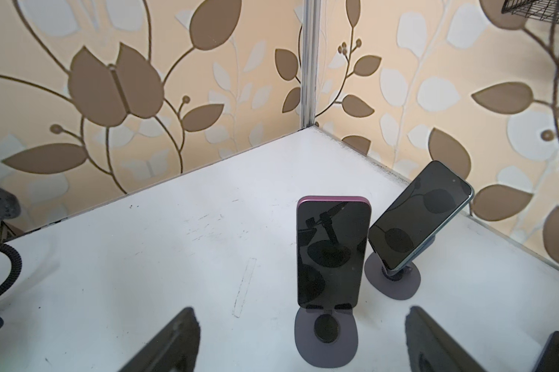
1. Starting at the middle of the photo, does the path to the phone at <440, 193> head away from or towards the right border?
A) towards
B) away from
A) towards
2. To push the phone at <440, 193> off the nearer of the photo's left and right edges, which side of it do I poke, left or right?
A) right
B) left
B) left
